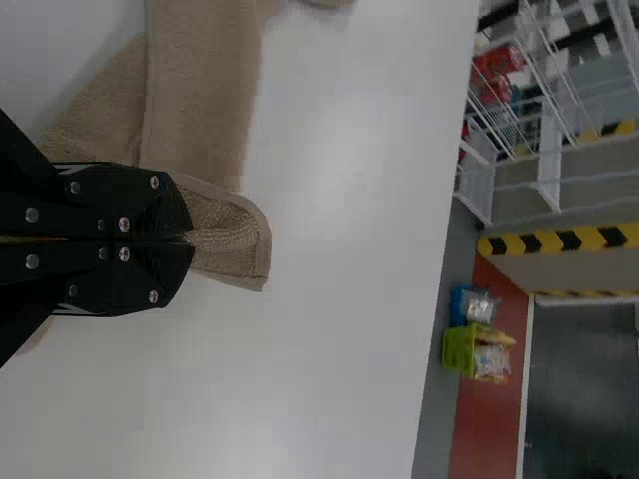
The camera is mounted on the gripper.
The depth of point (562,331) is 130.0 in.
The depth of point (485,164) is 83.4 in.
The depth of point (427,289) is 22.2 in.
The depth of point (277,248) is 15.4 in.
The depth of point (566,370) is 129.2 in.
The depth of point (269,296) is 14.9 in.
